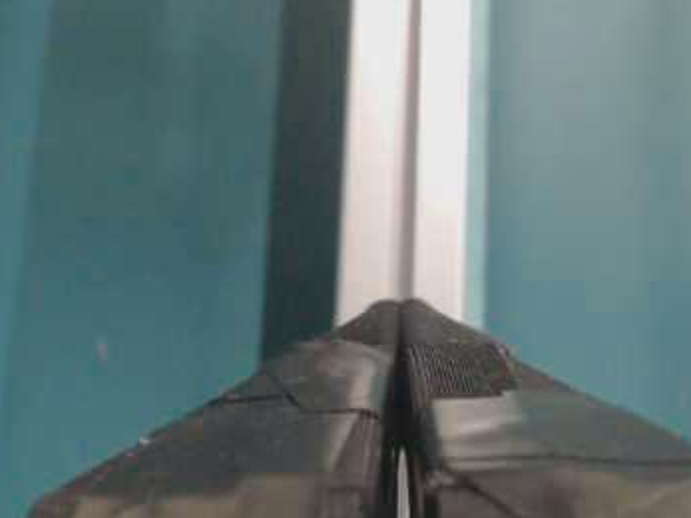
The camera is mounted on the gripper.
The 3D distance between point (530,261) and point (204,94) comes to 10.8 centimeters.
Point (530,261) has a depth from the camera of 36.2 centimeters.
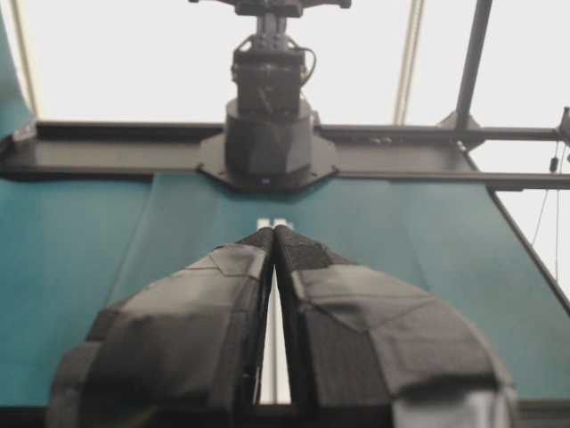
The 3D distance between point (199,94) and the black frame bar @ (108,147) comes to 62.6 centimeters.
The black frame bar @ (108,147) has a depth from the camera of 93.4 centimeters.
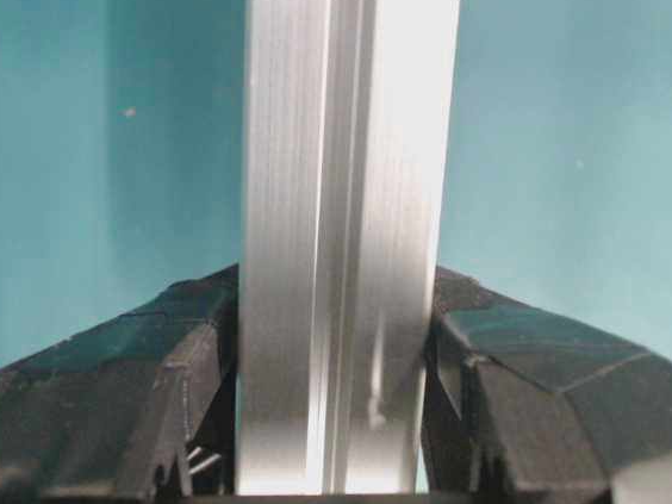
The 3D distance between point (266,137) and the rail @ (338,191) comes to 1.4 centimeters.
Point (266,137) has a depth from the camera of 11.3 centimeters.
